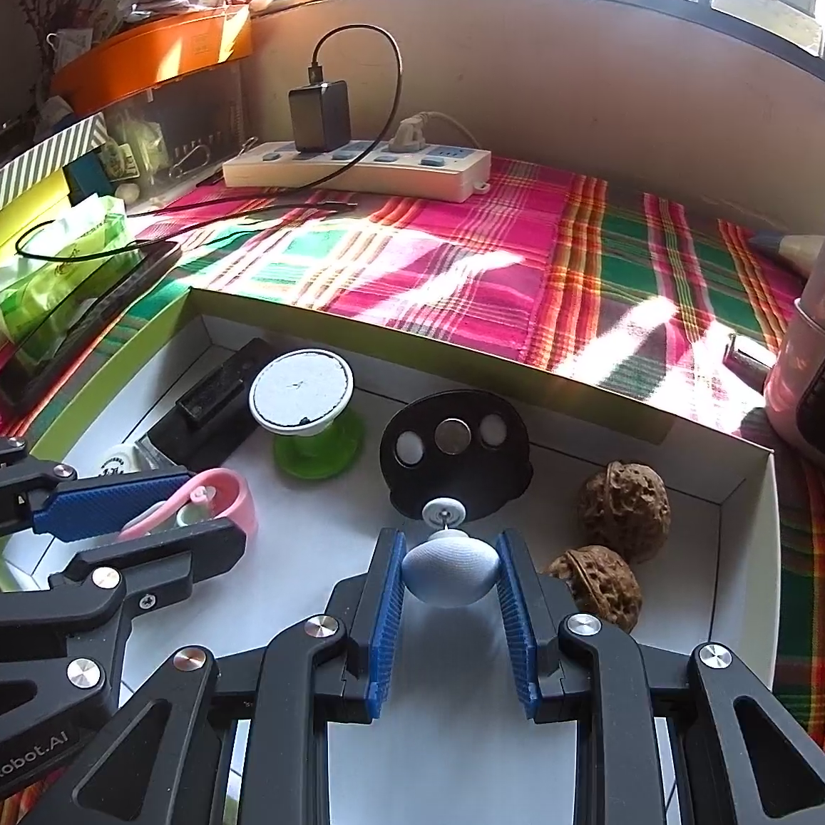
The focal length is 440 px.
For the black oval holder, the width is 4.6 cm.
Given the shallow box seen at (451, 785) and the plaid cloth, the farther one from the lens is the plaid cloth.
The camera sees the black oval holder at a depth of 12.8 cm.
